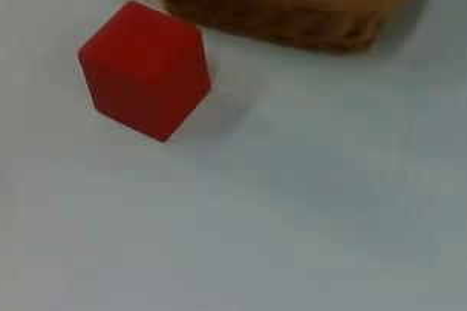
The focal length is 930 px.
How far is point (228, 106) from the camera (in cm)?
52.7
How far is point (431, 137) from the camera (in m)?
0.504
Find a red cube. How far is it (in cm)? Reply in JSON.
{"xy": [146, 71], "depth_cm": 48.0}
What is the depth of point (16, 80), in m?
0.548
